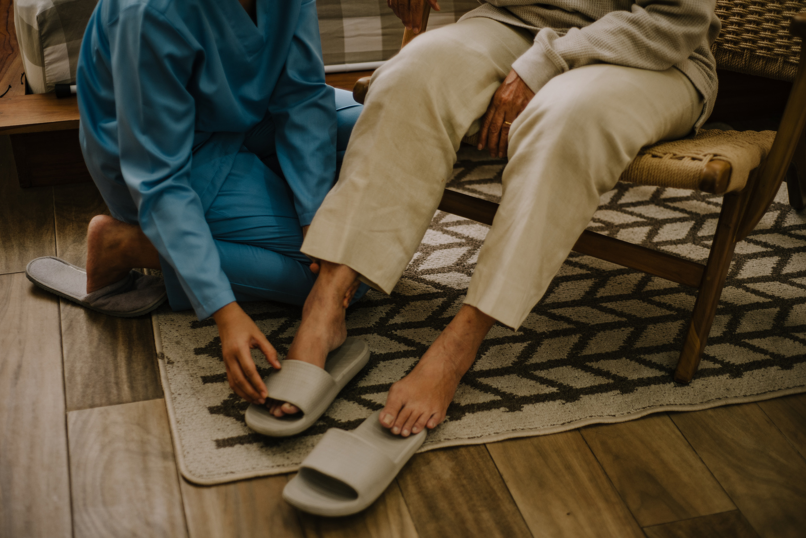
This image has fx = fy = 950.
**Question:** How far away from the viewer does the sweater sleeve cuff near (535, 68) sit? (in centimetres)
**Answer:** approx. 181.3 centimetres

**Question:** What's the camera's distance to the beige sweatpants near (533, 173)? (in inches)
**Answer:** approx. 65.5 inches

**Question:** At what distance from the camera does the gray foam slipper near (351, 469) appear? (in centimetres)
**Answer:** approx. 155.6 centimetres

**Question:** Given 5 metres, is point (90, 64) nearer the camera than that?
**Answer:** yes

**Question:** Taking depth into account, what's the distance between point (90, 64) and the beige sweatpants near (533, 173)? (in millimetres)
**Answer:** approx. 859 millimetres

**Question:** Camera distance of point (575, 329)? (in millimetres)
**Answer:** approx. 2017 millimetres

